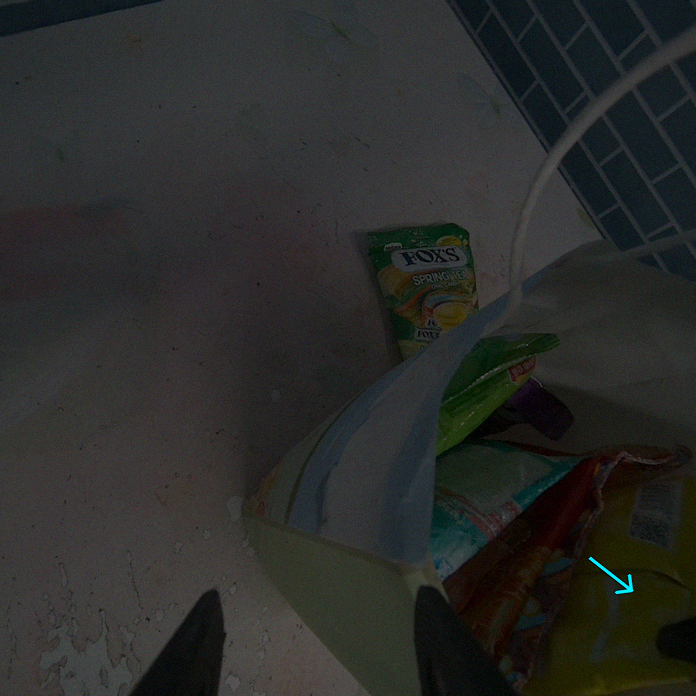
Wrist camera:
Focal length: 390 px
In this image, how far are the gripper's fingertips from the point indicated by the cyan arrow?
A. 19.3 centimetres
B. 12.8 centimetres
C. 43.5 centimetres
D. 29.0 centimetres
A
